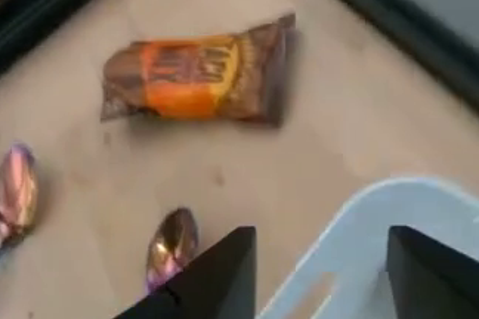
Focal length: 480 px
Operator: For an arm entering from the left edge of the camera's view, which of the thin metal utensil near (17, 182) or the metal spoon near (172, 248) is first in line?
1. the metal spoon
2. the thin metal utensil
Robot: 2. the thin metal utensil
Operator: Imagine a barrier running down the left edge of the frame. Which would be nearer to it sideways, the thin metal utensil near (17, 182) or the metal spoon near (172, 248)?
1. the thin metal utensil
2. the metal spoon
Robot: 1. the thin metal utensil
